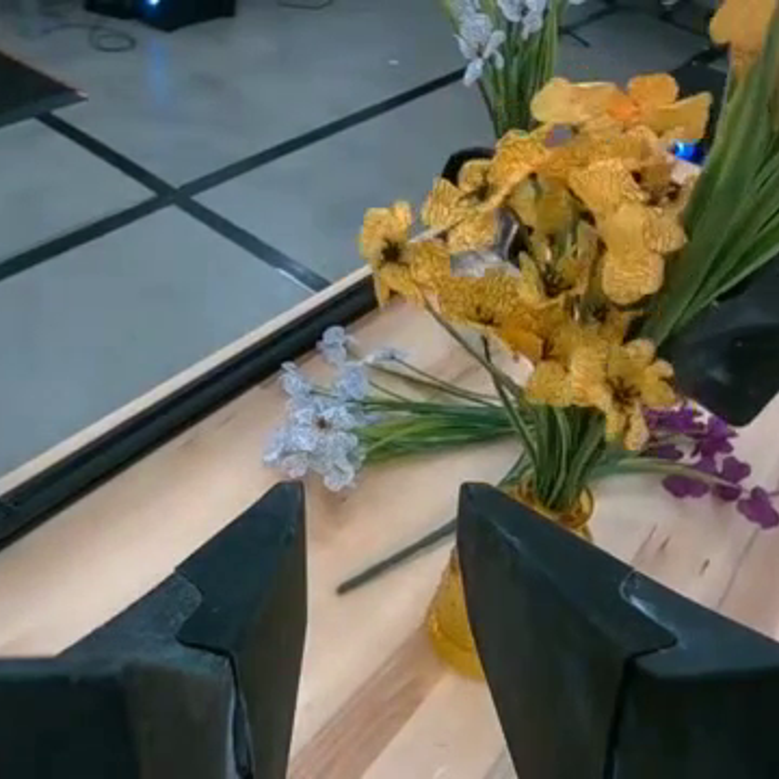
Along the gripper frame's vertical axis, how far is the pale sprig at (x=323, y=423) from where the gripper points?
0.099 meters down
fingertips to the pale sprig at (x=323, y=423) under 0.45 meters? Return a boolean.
True
